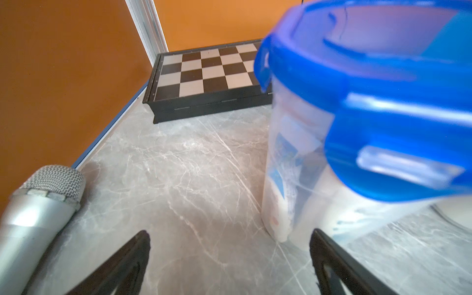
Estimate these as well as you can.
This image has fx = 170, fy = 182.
How far must the end effector move forward until its tips are level with the grey microphone? [cm] Digits only.
Answer: 4.6
Which way must you shift to be aligned with the grey microphone: left or right?
Answer: left
